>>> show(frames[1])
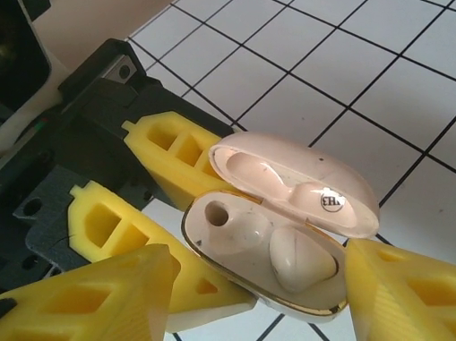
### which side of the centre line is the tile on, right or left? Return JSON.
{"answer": "right"}

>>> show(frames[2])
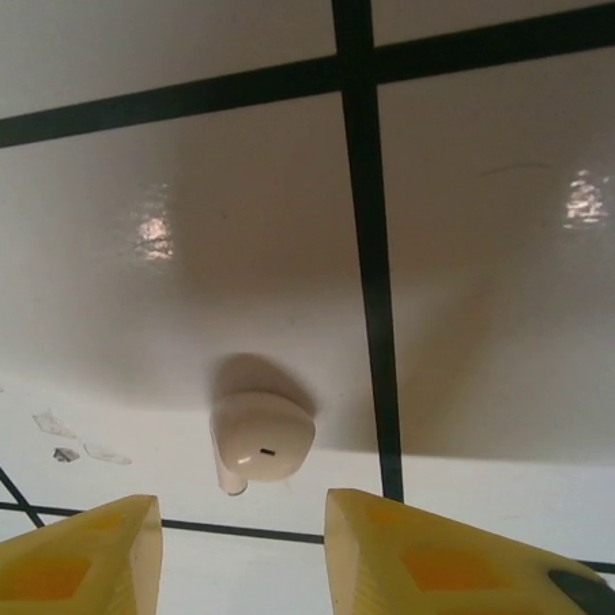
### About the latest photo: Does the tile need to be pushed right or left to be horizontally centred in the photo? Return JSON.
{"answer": "right"}

